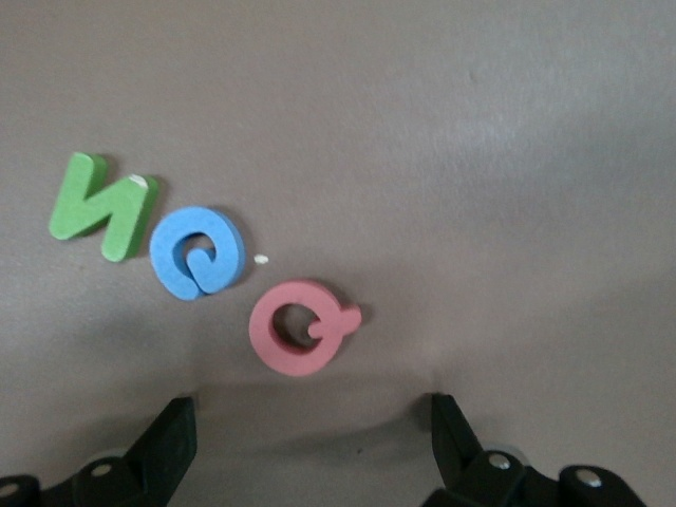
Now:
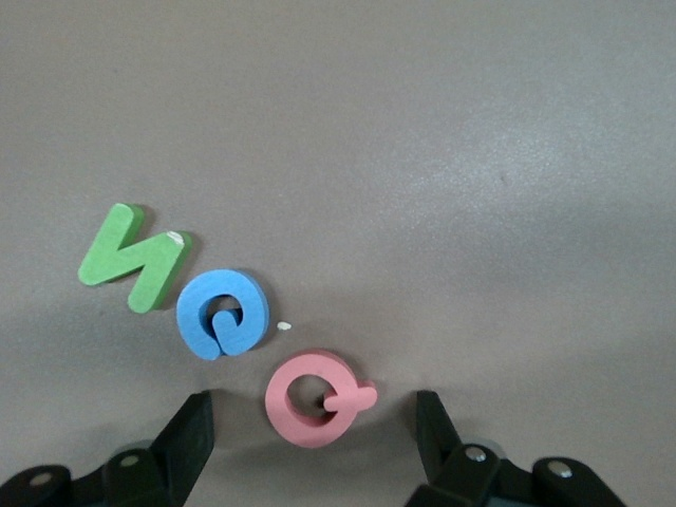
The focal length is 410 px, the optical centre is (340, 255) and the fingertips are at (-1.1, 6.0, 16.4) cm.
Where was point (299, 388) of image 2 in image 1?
[284, 320]
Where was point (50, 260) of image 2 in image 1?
[19, 218]
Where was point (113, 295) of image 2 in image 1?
[88, 248]
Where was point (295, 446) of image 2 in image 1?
[286, 377]
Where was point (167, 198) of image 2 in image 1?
[127, 143]
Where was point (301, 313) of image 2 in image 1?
[277, 244]
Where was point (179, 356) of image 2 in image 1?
[161, 301]
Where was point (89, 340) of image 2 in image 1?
[74, 296]
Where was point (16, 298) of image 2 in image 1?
out of view
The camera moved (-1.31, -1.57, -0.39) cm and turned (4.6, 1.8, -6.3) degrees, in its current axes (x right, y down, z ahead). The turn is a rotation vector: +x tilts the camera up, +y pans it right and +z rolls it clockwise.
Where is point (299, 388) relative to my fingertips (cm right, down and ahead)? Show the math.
In image 1: (284, 320)
Lens distortion: small
With the camera's turn undone = (284, 320) rotated by (-4.6, -1.8, 6.3) degrees = (261, 347)
Shift in y = 347 - 388 = -41 px
Pixels from centre = 347 - 255 = 92 px
Depth = (focal length * move down - pixels from centre * move ahead) / shift = (410 * (-1.57) - 92 * (-0.39)) / (-41) = (-643.7 - (-35.88)) / (-41) = -607.82 / (-41) = 14.8 cm
Right of the camera = (x - centre x) * depth / focal length = (299 - 340) * 14.8 / 410 = -1.5 cm
Down from the camera = (y - centre y) * depth / focal length = (388 - 255) * 14.8 / 410 = 4.8 cm
Offset = (right, down, depth) - fingertips = (-1.5, 4.8, 14.8) - (-1.1, 6.0, 16.4) = (-0.4, -1.2, -1.6) cm
Between the fingers? maybe
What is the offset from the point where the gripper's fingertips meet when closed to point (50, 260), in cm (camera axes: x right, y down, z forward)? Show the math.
In image 1: (19, 218)
Lens distortion: small
With the camera's turn undone = (19, 218) rotated by (-4.6, -1.8, 6.3) degrees = (5, 214)
Shift in y = 214 - 260 = -46 px
Pixels from centre = 214 - 255 = -41 px
Depth = (focal length * move down - pixels from centre * move ahead) / shift = (410 * (-1.57) - (-41) * (-0.39)) / (-46) = (-643.7 - 15.99) / (-46) = -659.69 / (-46) = 14.3 cm
Right of the camera ≈ -10.3 cm
Down from the camera ≈ 0.2 cm
Offset = (right, down, depth) - fingertips = (-10.3, 0.2, 14.3) - (-1.1, 6.0, 16.4) = (-9.2, -5.8, -2.1) cm
Between the fingers? no
